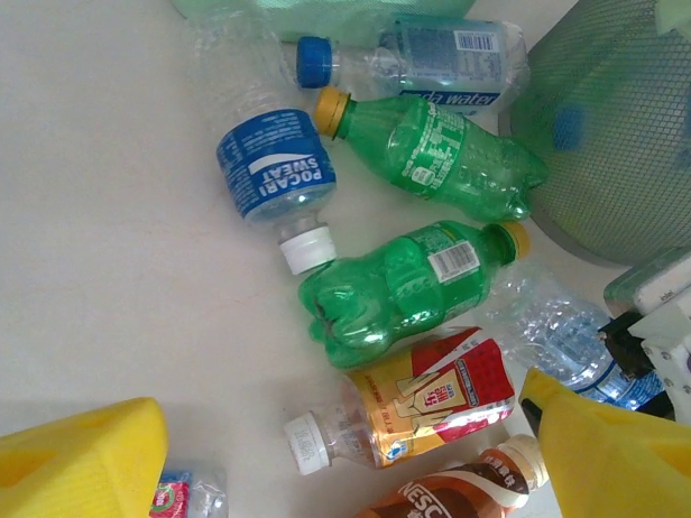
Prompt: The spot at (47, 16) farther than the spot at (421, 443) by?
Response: Approximately 3.7 centimeters

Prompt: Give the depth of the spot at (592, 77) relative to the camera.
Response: Approximately 26.1 centimeters

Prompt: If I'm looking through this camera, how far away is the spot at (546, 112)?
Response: Approximately 29.9 centimeters

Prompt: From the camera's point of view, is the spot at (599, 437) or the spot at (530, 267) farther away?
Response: The spot at (530, 267)

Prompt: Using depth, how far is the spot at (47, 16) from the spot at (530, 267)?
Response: Approximately 37.8 centimeters

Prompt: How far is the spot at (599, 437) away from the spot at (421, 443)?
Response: Approximately 18.3 centimeters

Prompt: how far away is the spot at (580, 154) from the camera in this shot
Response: Approximately 28.0 centimeters

